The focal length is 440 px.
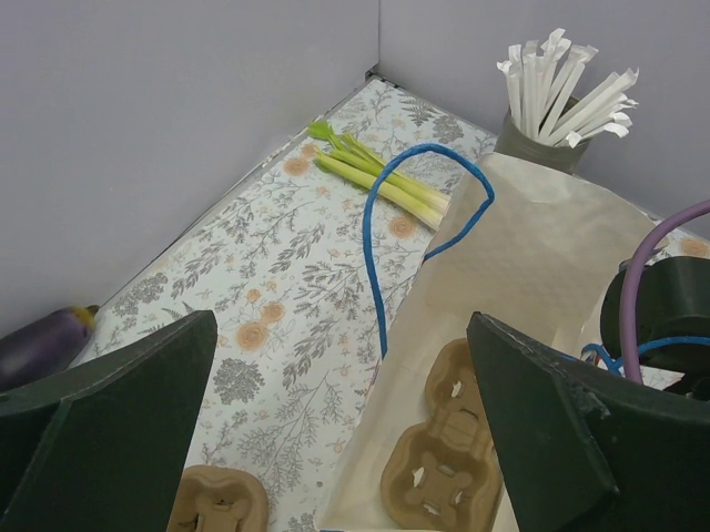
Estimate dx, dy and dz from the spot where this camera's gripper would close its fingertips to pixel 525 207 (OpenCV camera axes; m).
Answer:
(0.150, -0.070, 0.211)

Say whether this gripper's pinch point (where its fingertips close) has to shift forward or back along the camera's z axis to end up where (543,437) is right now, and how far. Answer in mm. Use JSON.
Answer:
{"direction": "back", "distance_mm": 55}

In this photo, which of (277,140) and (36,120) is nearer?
(36,120)

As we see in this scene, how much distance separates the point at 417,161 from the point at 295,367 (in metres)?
0.381

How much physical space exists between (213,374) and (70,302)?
21.0cm

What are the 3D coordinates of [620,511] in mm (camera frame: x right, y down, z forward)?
(45, 40, 70)

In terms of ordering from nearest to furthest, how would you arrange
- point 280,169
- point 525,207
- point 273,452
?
1. point 525,207
2. point 273,452
3. point 280,169

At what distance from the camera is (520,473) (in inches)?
4.18

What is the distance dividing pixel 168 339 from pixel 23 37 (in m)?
0.415

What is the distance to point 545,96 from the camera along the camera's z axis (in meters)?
0.547

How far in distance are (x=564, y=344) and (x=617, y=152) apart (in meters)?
0.351

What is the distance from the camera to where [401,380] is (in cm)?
52.6

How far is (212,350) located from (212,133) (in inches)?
20.52

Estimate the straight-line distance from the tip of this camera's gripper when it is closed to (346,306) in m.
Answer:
0.428

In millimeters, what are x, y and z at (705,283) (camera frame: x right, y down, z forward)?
(184, 7, 220)

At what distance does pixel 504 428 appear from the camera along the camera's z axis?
0.118m

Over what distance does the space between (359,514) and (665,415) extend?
0.459 metres

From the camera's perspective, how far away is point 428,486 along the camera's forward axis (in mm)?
451

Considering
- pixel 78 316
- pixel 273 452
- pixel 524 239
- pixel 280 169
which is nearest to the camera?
pixel 524 239

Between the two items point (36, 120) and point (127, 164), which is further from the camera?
point (127, 164)

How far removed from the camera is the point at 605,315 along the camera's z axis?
0.266 meters

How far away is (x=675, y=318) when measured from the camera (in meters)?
0.219

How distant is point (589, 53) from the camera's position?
0.514 m

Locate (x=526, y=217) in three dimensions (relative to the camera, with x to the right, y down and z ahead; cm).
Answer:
(15.4, -4.5, 37.0)

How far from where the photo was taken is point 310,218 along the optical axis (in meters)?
0.649

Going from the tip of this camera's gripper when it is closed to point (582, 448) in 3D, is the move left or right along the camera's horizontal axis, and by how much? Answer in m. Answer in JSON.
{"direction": "right", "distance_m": 0.045}
